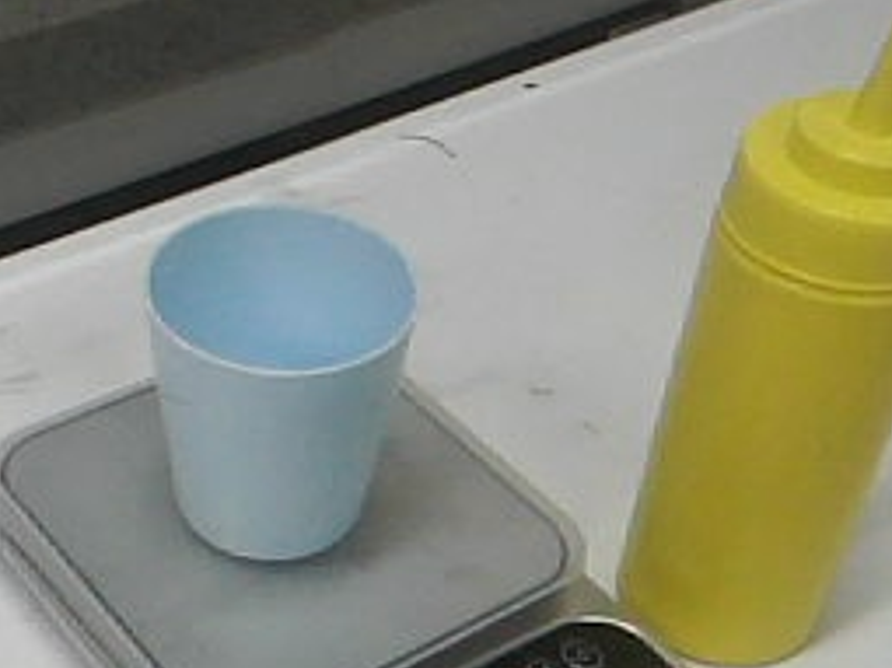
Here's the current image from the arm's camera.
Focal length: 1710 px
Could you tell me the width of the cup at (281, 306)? 64 millimeters
